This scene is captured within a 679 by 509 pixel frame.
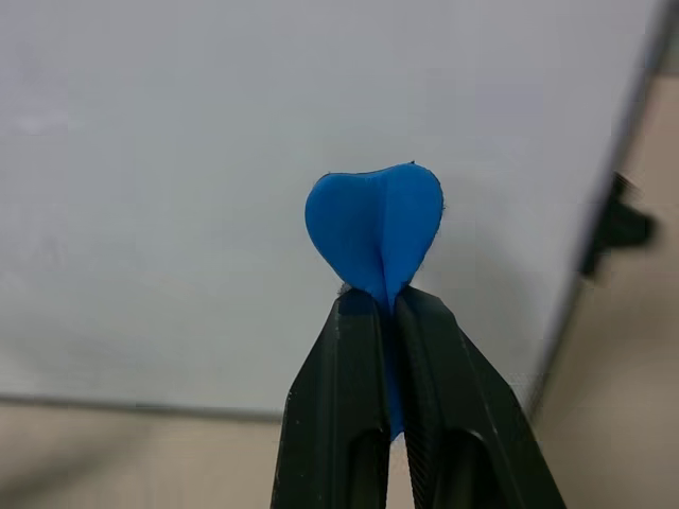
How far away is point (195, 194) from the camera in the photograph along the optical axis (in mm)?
140

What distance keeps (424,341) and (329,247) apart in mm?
28

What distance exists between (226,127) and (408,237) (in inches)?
2.82

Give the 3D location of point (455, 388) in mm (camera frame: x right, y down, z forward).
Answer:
(19, 21, 64)

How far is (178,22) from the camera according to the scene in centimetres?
11.7

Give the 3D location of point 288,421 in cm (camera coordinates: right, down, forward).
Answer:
(-0.7, 2.5, 6.1)

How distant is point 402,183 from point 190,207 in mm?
81

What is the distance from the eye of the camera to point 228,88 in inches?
4.88

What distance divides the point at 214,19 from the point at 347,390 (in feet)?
0.351

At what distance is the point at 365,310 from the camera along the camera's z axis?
79mm

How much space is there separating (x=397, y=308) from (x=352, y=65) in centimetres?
7.4

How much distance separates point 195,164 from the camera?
135mm

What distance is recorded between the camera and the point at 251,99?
0.125m

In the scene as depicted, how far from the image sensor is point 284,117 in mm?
127

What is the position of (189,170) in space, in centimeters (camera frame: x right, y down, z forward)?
(-4.7, -2.7, 13.6)

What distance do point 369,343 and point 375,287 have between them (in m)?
0.018

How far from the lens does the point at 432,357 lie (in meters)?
0.069

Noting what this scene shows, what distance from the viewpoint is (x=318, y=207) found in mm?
87
